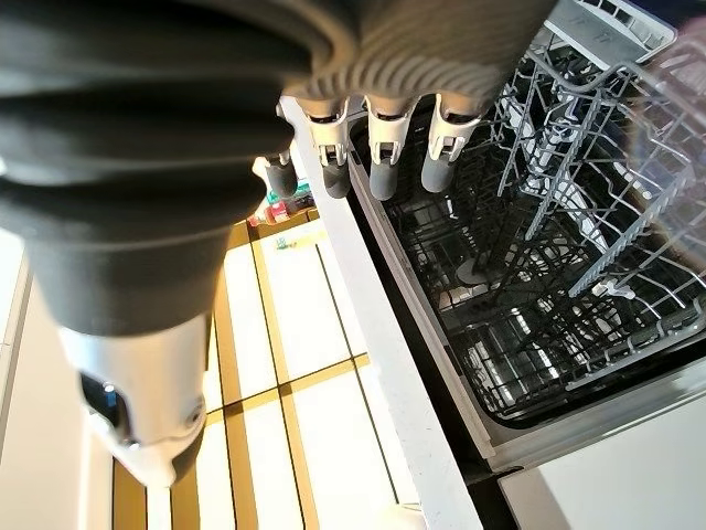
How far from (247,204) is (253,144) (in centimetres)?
1.0

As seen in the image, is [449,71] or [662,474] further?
[662,474]

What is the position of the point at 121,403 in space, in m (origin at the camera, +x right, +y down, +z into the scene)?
(-0.041, 0.023, 0.067)

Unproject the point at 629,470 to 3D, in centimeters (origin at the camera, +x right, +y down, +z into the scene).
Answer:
(22.7, 14.6, 26.9)

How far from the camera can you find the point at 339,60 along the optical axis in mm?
66

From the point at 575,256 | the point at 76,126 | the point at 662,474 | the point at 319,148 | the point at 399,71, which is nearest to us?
the point at 76,126

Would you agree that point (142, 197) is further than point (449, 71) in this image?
No

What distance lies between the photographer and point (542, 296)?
0.540m

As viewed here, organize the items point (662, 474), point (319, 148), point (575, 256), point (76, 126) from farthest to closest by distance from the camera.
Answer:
point (575, 256) → point (662, 474) → point (319, 148) → point (76, 126)

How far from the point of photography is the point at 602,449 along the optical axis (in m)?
0.280

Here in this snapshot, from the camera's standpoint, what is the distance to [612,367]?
0.316 m

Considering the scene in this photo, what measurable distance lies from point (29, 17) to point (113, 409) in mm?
62

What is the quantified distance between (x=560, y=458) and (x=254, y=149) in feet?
1.113

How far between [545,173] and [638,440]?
0.323m

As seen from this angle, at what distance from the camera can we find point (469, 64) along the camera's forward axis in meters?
0.074

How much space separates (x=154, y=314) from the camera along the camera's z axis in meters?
0.060

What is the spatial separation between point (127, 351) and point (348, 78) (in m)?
0.070

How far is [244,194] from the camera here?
0.205 ft

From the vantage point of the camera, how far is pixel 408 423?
0.291 m

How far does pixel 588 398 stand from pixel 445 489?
0.577 feet

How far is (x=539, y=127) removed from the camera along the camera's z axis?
1.450 ft

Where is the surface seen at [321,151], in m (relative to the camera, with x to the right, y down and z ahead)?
(-0.007, -0.061, 0.164)

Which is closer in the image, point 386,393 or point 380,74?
point 380,74
